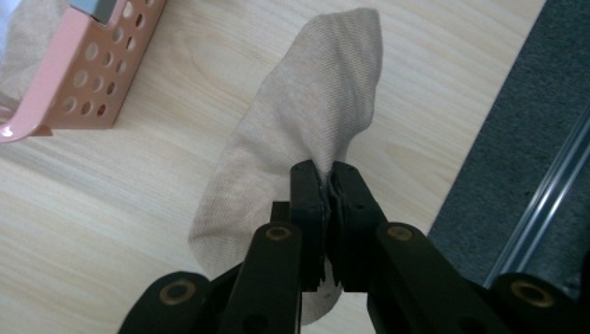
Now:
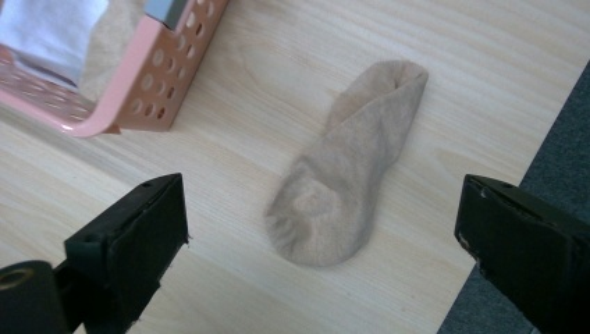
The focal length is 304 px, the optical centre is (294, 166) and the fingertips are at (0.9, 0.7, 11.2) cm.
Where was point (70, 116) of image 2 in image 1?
out of view
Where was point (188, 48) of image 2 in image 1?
[128, 40]
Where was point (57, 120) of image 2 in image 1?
out of view
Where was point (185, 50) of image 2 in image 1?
[125, 43]
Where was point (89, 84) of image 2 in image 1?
[10, 80]
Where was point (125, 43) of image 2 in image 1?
[52, 34]
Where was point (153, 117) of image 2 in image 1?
[92, 115]
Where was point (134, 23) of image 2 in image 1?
[60, 12]
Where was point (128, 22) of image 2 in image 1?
[54, 10]
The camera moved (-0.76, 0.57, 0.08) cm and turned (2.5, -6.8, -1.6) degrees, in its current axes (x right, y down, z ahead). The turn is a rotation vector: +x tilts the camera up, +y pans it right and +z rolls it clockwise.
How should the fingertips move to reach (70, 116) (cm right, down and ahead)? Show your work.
In image 1: out of view, so can't triangulate
Estimated depth: about 15.2 cm
Right of the camera: about -11.4 cm
Down from the camera: about -2.6 cm
From the fingertips = (right, down, depth) - fingertips = (-11.4, -2.6, 15.2) - (0.9, 0.7, 11.2) = (-12.3, -3.3, 4.0) cm
Between the fingers? no
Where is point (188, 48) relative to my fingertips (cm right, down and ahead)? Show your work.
In image 1: (128, 40)
Lens distortion: small, but the point shifts too little to triangulate reliably
Estimated depth: about 19.3 cm
Right of the camera = (x - centre x) * depth / focal length = (188 - 294) * 19.3 / 304 = -6.7 cm
Down from the camera = (y - centre y) * depth / focal length = (48 - 166) * 19.3 / 304 = -7.5 cm
From the fingertips = (right, down, depth) - fingertips = (-6.7, -7.5, 19.3) - (0.9, 0.7, 11.2) = (-7.6, -8.2, 8.1) cm
Between the fingers? no
